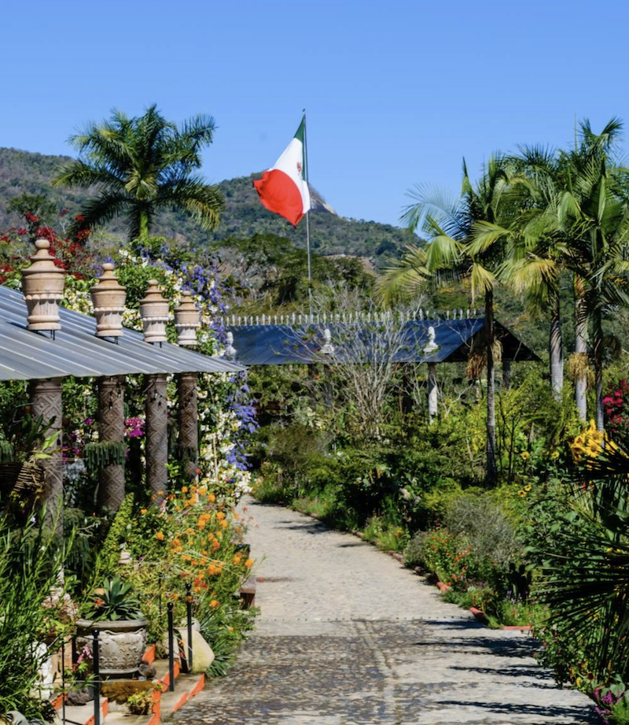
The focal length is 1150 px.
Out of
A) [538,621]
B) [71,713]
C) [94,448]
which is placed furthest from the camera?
[538,621]

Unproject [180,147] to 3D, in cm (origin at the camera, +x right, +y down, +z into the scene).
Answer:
(-375, -601, 3219)

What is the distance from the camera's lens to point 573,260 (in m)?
21.7

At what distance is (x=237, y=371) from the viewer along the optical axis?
54.3ft

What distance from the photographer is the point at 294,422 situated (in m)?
30.3

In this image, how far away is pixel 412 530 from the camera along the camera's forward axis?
21156mm

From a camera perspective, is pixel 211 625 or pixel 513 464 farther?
pixel 513 464

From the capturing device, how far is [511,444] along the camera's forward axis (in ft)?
70.2

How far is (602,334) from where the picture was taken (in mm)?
21219

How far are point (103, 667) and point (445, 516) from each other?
412 inches

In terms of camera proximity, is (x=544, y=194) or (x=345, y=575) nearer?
(x=345, y=575)

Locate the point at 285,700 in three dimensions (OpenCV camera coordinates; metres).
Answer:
(-0.24, 2.87, 9.76)

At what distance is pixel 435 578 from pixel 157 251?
9.86m

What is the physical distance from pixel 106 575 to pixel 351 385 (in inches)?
648

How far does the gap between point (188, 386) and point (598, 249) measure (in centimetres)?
889

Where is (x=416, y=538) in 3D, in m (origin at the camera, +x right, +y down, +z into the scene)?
(1.72, 2.97, 19.44)

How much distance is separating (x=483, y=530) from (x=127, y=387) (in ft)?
19.2

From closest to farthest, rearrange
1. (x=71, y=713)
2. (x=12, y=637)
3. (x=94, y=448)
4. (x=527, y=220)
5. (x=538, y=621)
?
(x=12, y=637) < (x=71, y=713) < (x=94, y=448) < (x=538, y=621) < (x=527, y=220)

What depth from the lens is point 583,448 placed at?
16531mm

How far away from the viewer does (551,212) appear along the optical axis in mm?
21438

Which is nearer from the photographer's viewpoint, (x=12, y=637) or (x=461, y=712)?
(x=12, y=637)

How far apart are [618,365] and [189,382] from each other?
20.8 metres

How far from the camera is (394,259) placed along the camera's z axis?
23016 millimetres
